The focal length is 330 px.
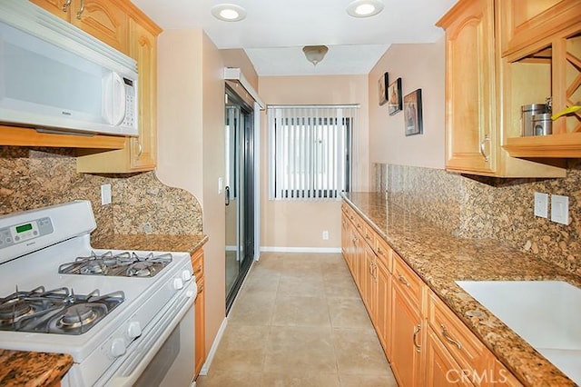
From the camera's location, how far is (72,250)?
68.1 inches

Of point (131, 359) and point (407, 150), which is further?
point (407, 150)

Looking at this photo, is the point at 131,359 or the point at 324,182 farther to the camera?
the point at 324,182

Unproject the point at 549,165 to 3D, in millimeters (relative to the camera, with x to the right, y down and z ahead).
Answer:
(1139, -122, 1448)

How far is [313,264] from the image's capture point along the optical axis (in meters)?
4.40

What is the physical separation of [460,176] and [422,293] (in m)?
0.99

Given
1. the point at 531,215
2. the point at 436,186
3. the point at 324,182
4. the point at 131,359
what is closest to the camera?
the point at 131,359

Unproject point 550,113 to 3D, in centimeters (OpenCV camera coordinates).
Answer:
(102, -31, 129)

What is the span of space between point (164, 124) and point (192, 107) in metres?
0.22

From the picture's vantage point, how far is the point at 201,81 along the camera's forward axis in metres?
2.14

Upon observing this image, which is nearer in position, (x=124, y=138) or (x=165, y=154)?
(x=124, y=138)

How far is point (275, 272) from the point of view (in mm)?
4102

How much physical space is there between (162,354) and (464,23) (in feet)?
7.05

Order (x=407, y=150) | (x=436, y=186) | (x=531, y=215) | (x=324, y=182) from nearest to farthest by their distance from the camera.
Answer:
(x=531, y=215) → (x=436, y=186) → (x=407, y=150) → (x=324, y=182)

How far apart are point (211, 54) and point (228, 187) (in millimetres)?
1301

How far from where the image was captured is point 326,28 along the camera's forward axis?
210cm

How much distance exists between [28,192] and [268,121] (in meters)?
3.50

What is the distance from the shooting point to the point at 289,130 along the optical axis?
15.7 ft

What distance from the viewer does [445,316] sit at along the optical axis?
1.29m

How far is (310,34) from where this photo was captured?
2.18 meters

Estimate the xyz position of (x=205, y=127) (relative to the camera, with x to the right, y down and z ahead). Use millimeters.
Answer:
(-571, -443, 2217)

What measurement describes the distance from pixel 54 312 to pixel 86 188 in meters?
1.08

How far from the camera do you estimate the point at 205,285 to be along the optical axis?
7.26 feet
